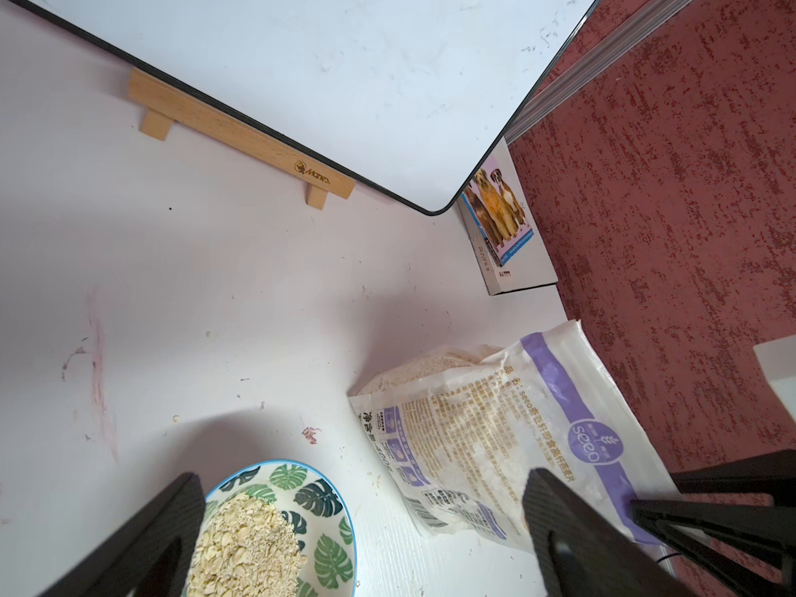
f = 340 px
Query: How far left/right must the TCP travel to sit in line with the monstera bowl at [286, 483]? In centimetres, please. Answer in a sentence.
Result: The off-center distance of the monstera bowl from the gripper centerline is 5.4 cm to the left.
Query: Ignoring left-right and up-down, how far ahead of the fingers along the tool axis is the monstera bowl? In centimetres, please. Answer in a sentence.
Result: Looking down the gripper's axis, the fingertips are behind the monstera bowl by 9.2 cm.
